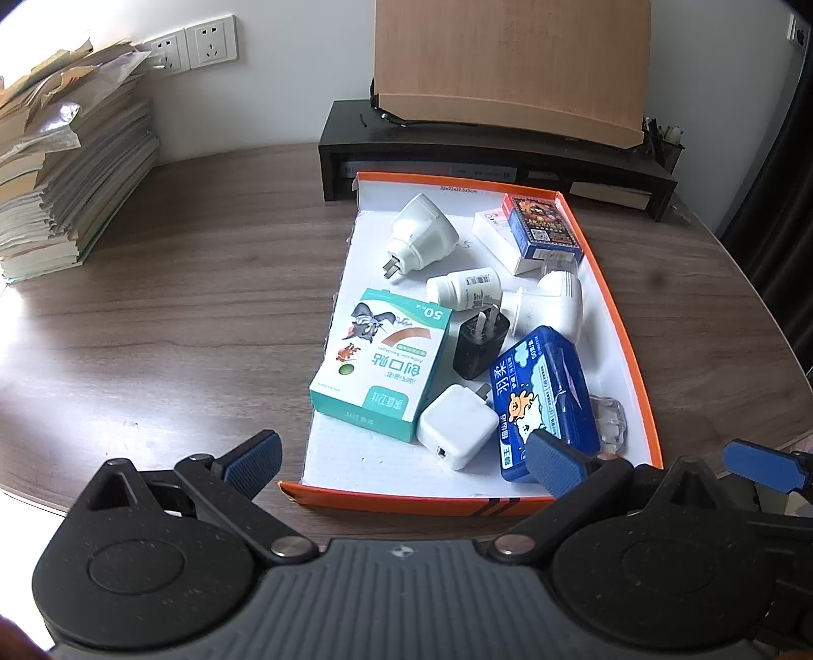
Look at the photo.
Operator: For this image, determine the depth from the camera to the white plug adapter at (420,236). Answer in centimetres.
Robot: Approx. 32.3 cm.
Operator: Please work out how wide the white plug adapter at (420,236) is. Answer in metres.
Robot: Approx. 0.052 m.
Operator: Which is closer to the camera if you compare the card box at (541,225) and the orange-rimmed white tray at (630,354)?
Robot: The orange-rimmed white tray.
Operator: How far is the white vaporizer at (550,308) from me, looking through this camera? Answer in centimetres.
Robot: Approx. 26.9 cm.
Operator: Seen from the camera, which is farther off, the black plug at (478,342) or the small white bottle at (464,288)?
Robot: The small white bottle.
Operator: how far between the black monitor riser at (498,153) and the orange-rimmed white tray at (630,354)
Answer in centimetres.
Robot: Approx. 28.2 cm.
